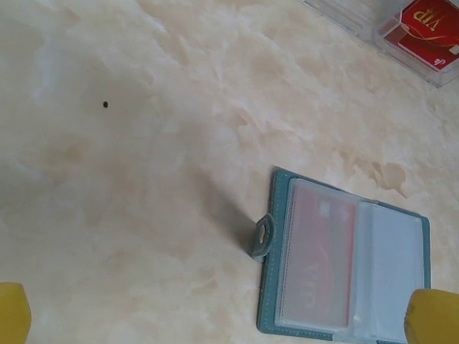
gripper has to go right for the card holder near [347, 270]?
yes

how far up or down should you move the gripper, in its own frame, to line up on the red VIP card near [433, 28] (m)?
up: 0.035 m

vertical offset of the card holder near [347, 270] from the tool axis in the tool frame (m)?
down: 0.104 m

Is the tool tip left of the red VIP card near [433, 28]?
yes

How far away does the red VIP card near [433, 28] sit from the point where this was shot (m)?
approx. 0.339 m

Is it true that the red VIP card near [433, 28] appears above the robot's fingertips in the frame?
yes

